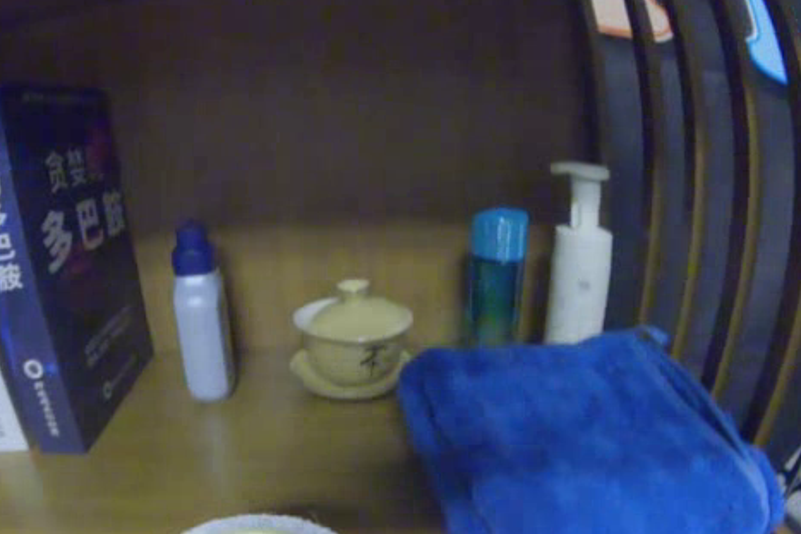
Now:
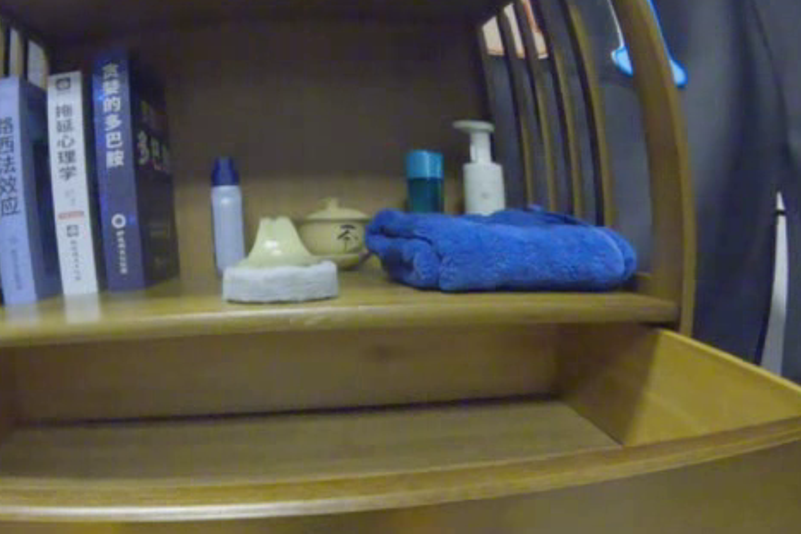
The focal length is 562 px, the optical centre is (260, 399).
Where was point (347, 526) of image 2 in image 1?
out of view
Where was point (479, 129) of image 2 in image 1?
[587, 177]
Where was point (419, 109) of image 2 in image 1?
[497, 117]
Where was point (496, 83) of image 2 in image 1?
[614, 84]
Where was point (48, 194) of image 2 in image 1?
out of view
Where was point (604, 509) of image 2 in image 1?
out of view
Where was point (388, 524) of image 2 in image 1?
out of view
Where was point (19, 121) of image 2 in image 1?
out of view
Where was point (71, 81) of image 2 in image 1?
out of view
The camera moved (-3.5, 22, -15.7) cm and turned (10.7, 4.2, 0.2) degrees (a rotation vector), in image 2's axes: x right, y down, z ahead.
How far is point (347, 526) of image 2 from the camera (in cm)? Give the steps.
Same point in image 1: out of view, so can't triangulate
Depth: about 13.4 cm
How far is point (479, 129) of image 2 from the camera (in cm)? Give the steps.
Same point in image 1: (587, 177)
Lens distortion: too large to triangulate
Depth: about 50.2 cm
